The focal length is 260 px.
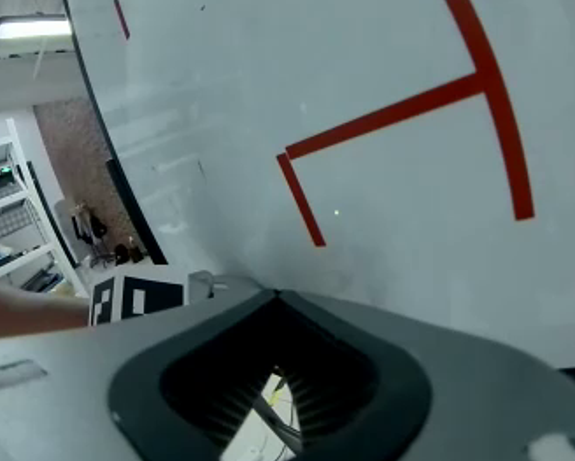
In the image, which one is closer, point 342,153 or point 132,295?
point 342,153

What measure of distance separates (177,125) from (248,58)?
0.416ft

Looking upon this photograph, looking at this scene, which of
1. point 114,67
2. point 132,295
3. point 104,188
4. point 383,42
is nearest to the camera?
point 383,42

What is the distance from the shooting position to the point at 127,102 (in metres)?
0.295

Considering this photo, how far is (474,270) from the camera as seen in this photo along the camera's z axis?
15.2 centimetres

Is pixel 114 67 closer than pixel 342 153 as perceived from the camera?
No

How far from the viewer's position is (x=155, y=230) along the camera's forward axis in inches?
17.38

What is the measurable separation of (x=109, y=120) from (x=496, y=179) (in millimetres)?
494

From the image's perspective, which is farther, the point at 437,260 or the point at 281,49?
the point at 437,260

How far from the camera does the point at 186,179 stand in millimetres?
291

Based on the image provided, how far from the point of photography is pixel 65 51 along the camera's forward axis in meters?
2.162

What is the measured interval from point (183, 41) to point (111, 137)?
0.961 ft

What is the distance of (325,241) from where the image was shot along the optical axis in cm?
21.1

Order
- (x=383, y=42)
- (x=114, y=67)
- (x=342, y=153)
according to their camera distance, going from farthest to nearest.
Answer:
1. (x=114, y=67)
2. (x=342, y=153)
3. (x=383, y=42)

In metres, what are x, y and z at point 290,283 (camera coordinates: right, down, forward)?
(0.003, 0.053, 0.272)

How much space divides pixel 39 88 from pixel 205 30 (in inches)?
147.45

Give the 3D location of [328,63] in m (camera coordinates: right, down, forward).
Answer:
(0.025, -0.095, 0.131)

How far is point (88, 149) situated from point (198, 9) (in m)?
5.551

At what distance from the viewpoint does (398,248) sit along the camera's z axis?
17.5 centimetres

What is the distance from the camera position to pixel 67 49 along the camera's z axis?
82.88 inches

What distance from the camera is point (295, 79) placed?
0.149 m

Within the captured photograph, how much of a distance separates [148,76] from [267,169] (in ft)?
0.615

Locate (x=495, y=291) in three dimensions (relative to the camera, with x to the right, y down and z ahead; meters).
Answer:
(0.132, 0.046, 0.151)
